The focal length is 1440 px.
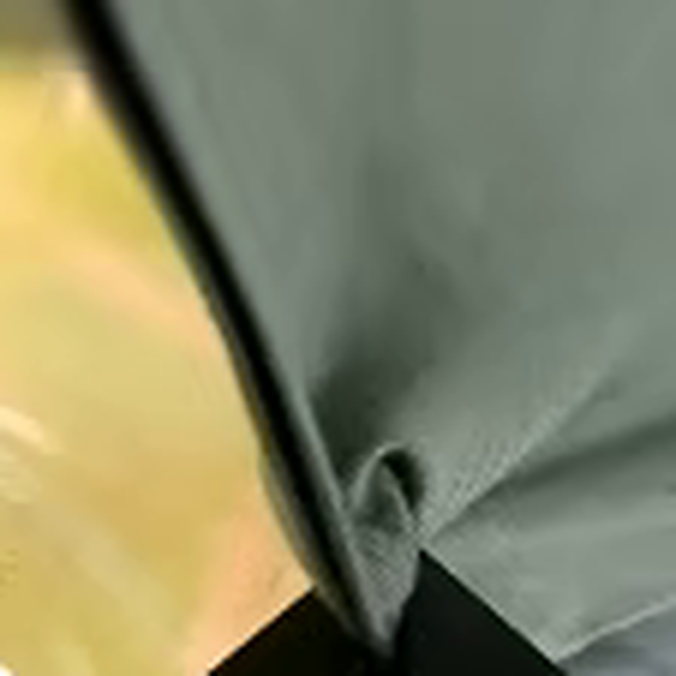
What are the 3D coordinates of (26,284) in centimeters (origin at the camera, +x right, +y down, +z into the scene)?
(-5.3, -0.9, 24.7)

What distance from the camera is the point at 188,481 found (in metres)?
0.290

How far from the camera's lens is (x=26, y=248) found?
0.801 feet

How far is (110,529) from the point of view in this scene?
281mm

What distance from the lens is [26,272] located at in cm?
24.6

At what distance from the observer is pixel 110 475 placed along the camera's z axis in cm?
27.6

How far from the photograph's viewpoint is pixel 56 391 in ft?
0.853

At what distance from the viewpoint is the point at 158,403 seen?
10.89 inches

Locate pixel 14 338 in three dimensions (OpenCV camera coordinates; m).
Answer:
(-0.056, 0.000, 0.250)

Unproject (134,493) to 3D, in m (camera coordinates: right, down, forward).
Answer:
(-0.040, 0.030, 0.281)

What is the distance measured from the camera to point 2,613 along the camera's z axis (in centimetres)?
27.2

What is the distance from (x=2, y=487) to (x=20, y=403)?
0.017 meters

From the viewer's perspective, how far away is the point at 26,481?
264 millimetres
